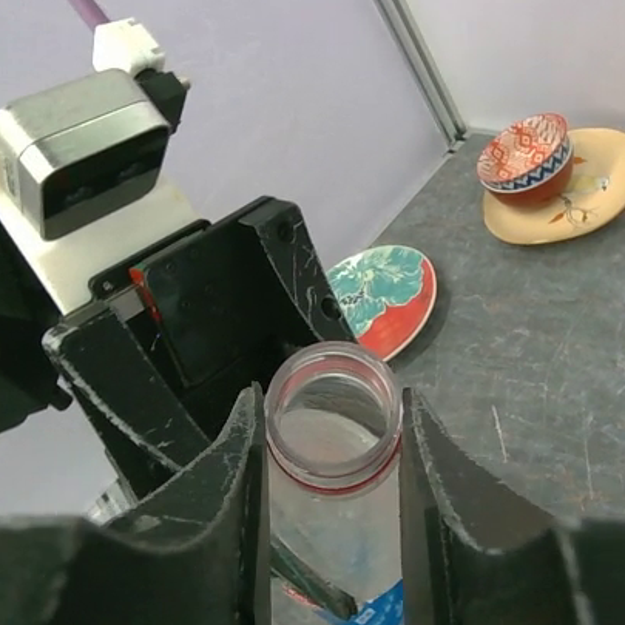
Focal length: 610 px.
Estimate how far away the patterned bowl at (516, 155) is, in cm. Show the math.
Physical span ~ 12.0 cm
Opposite edges: (485, 185), (556, 115)
Apparent span = sqrt((556 - 485)**2 + (185 - 115)**2) = 100 px
Distance from the camera = focal length * physical span / apparent span = 610 * 12.0 / 100 = 73.2 cm
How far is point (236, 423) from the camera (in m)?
0.117
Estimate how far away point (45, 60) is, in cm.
65.9
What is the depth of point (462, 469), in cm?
9.4
